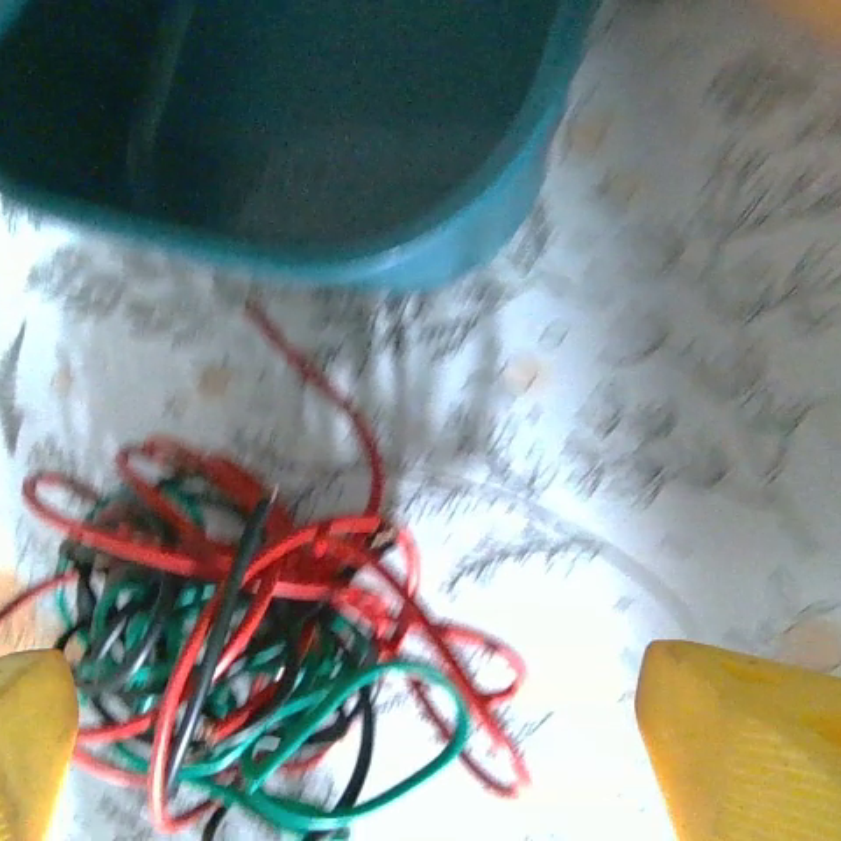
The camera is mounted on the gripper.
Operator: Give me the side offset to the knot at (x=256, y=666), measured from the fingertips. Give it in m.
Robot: left by 0.023 m
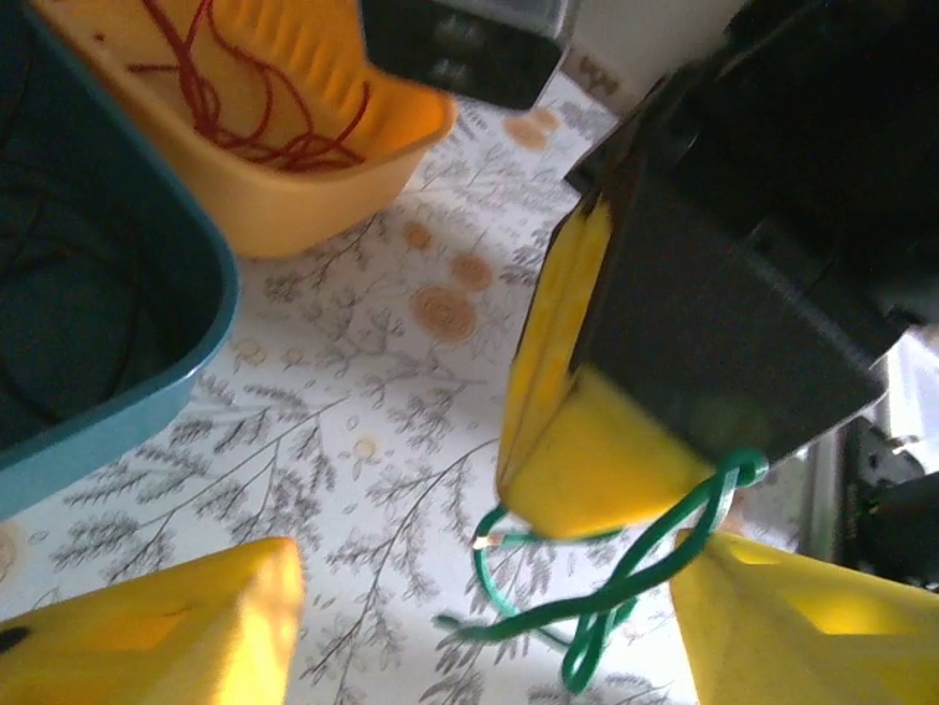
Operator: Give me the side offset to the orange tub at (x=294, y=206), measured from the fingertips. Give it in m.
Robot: left by 0.079 m
